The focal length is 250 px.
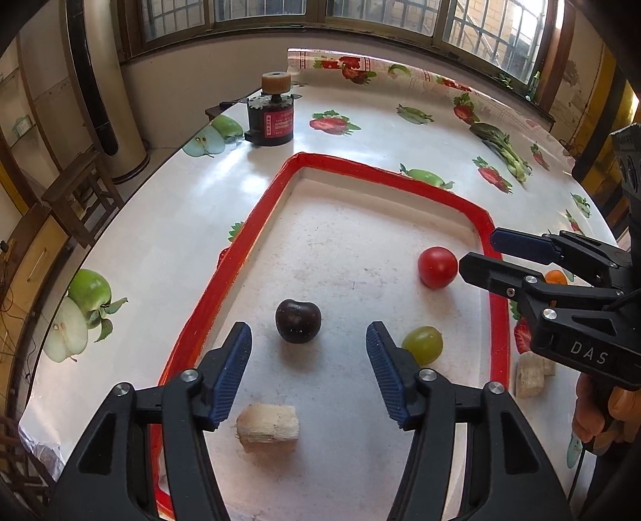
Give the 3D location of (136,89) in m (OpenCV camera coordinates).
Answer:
(-1.224, -1.240, 1.108)

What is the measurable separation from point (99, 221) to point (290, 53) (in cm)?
141.8

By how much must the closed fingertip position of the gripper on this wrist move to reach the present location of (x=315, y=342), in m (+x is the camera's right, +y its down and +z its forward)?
(0.005, 0.016, 0.023)

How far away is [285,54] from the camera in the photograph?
0.931 metres

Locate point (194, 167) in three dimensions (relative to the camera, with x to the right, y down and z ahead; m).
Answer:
(-0.125, -0.106, 0.238)

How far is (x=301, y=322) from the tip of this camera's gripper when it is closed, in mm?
9

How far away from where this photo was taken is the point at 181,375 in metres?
0.073

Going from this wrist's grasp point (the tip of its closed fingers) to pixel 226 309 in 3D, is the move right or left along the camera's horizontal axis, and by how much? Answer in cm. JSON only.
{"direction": "left", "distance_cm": 5.6}

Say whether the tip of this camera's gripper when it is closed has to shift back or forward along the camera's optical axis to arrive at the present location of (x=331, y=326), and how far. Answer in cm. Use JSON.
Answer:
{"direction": "forward", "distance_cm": 2.9}

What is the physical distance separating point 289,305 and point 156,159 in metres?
1.965

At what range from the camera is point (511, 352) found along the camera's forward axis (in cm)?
14.6

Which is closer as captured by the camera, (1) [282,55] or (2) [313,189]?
(2) [313,189]

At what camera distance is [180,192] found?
218 mm

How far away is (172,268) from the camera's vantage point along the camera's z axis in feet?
0.583

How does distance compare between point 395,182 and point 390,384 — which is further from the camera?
point 395,182

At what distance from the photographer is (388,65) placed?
343 mm

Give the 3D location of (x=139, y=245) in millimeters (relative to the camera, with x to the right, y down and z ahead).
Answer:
(-149, -16, 181)

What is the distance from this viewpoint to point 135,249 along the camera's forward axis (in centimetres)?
17.8

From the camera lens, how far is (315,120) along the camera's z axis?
0.327 m

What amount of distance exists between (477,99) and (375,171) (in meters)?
0.477

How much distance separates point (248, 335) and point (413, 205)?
0.196 m

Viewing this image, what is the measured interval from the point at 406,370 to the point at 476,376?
119mm

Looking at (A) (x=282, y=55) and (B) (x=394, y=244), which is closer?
(B) (x=394, y=244)

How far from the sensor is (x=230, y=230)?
0.664 ft

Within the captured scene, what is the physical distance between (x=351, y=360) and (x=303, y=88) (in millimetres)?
492

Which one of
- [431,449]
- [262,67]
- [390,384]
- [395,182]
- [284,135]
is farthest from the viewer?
[262,67]

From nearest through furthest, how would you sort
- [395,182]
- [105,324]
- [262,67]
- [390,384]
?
1. [390,384]
2. [105,324]
3. [395,182]
4. [262,67]
